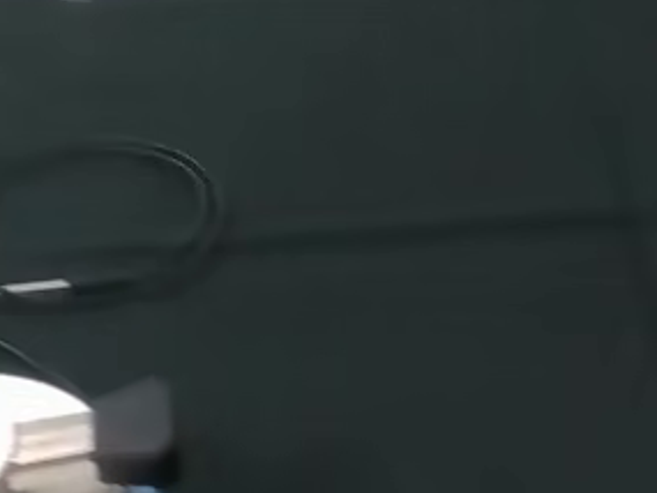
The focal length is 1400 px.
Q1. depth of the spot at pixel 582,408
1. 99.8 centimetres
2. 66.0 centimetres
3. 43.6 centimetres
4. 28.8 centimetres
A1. 2.

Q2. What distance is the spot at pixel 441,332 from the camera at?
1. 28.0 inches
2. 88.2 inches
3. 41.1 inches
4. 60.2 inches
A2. 1.

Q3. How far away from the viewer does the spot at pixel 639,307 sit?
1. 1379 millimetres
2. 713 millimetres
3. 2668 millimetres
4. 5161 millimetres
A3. 2.

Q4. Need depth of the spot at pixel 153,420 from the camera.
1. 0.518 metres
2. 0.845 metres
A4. 1.

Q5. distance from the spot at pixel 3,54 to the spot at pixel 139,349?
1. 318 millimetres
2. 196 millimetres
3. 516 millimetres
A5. 1.

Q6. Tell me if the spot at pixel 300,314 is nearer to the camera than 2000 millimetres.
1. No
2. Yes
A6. 2.

